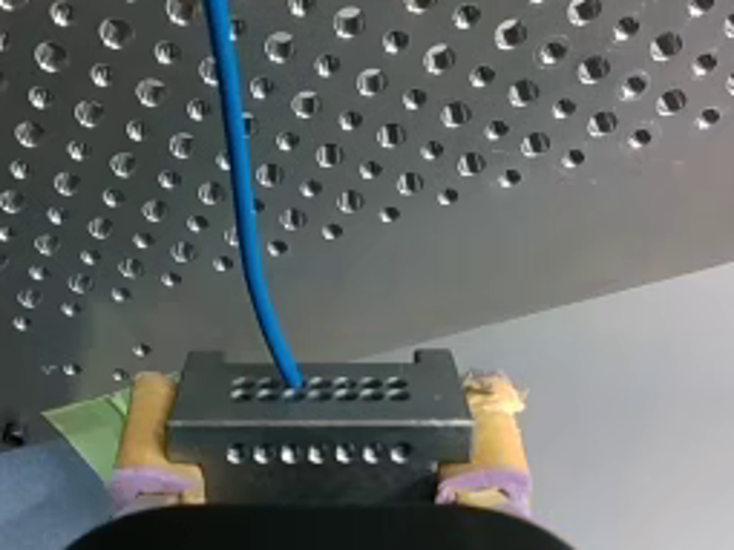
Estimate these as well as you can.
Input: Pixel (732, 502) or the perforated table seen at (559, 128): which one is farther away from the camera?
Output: pixel (732, 502)
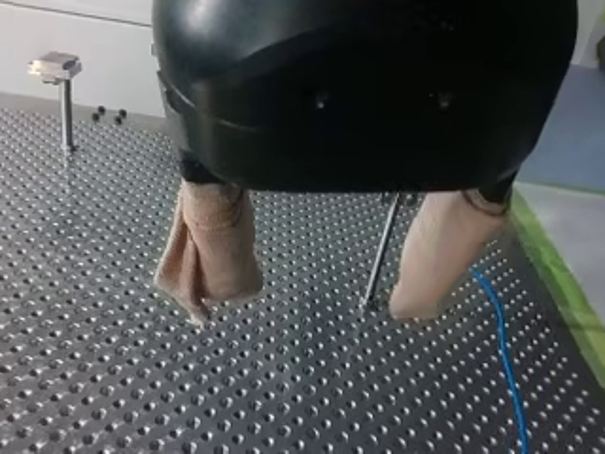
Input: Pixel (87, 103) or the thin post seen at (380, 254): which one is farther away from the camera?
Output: pixel (87, 103)
